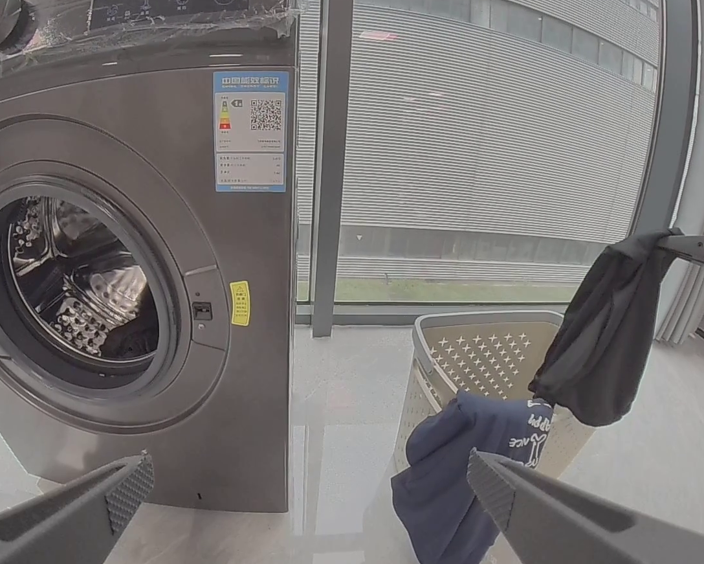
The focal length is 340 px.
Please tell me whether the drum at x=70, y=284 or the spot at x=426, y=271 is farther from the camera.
The spot at x=426, y=271.
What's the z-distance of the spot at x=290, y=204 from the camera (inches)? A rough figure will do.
Roughly 12 in.
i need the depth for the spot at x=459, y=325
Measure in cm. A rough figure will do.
Roughly 65 cm.
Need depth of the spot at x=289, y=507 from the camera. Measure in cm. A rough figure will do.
Roughly 58 cm.
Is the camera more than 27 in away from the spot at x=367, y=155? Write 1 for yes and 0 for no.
1
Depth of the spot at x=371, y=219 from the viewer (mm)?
Roughly 1171 mm.
